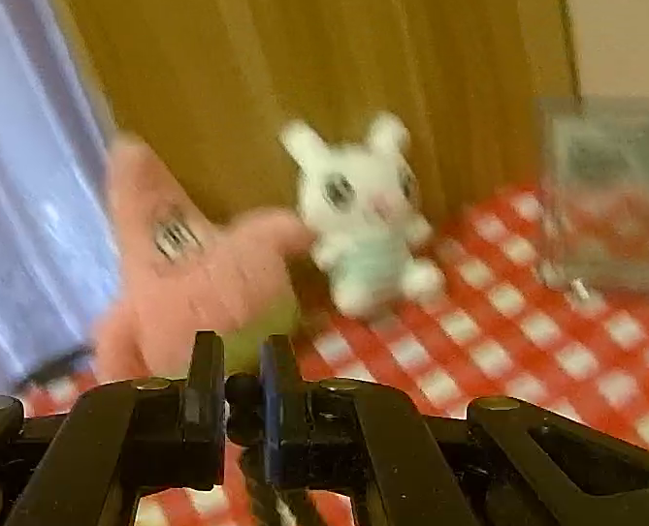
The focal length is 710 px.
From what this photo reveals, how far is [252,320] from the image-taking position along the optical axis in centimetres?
64.5

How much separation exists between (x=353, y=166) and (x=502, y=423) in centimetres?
60.5

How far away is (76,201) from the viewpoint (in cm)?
152.9

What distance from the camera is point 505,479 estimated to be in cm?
7.9

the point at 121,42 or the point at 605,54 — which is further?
the point at 605,54

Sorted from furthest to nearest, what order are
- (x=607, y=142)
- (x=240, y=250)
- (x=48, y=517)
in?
1. (x=240, y=250)
2. (x=607, y=142)
3. (x=48, y=517)

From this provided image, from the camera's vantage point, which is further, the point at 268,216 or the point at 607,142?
the point at 268,216

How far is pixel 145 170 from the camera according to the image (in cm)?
62.5

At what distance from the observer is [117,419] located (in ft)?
0.279

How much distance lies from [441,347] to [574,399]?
14.3 cm

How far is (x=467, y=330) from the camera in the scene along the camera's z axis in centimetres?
67.1

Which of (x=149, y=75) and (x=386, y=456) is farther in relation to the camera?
(x=149, y=75)

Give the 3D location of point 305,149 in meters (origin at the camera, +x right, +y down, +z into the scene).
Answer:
(-0.018, -0.109, 0.697)

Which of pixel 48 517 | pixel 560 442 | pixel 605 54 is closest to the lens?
pixel 48 517

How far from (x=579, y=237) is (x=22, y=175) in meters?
1.225

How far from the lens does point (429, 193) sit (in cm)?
80.2

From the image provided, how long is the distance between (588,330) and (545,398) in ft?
0.284

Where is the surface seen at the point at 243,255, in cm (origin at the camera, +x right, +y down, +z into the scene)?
(-7.3, -0.7, 65.5)

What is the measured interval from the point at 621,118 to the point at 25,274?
1375mm

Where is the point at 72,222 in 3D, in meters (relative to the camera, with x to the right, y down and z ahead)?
(-0.560, -0.085, 1.550)

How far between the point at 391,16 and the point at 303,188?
0.638 feet

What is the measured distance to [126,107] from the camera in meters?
0.647

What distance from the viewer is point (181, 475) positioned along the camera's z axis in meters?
0.091
